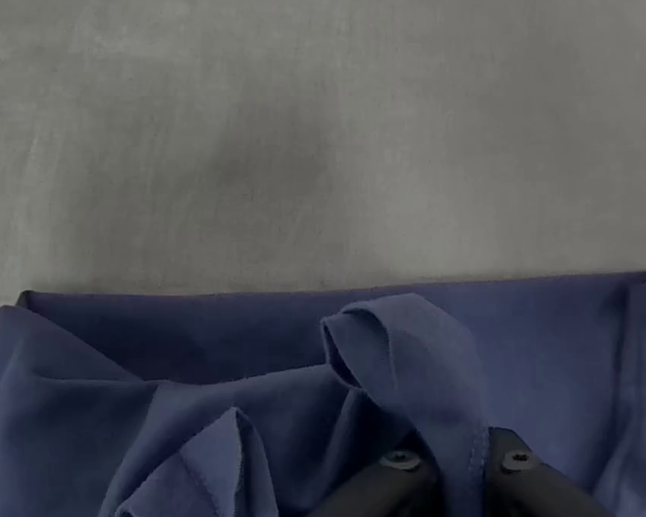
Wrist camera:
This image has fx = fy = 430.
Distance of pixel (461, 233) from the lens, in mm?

about 180 millimeters

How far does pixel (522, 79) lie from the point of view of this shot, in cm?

about 21.3 centimeters

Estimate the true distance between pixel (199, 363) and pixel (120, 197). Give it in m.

about 0.072 meters

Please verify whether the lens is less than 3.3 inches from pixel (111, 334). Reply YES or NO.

NO

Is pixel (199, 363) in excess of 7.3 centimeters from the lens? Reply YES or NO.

YES

